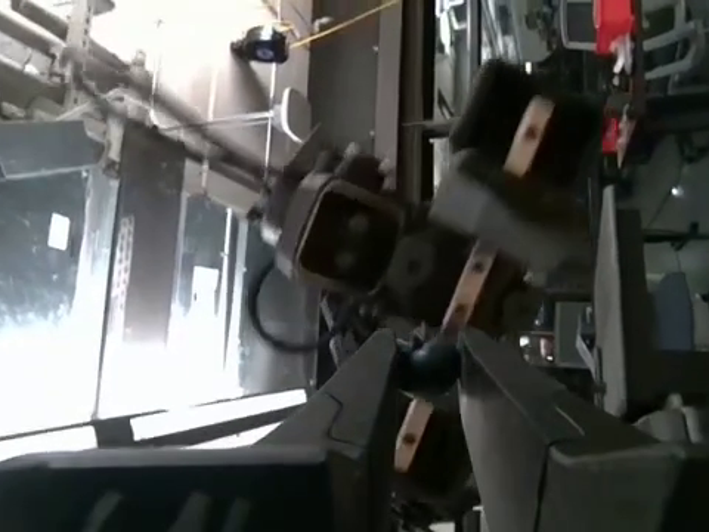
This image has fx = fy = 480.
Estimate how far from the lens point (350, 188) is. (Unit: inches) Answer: I'd estimate 8.3 in.
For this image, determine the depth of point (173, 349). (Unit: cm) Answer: Its depth is about 223.7 cm.
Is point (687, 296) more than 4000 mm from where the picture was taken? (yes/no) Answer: No
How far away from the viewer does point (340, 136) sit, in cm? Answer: Point (340, 136) sits about 365.1 cm away.
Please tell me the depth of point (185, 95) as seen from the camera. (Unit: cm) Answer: 282.0 cm from the camera.
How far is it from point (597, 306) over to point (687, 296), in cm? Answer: About 156.1 cm apart.
